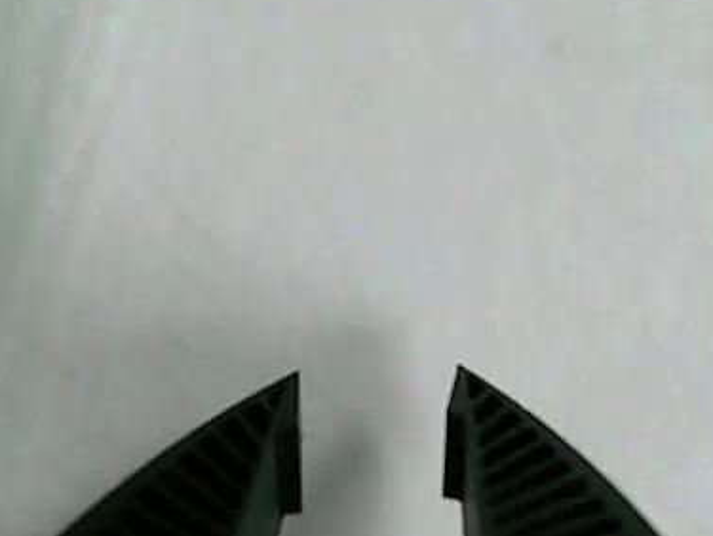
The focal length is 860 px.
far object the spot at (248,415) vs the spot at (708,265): the spot at (708,265)
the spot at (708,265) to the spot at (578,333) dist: 3 cm
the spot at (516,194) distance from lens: 16 cm
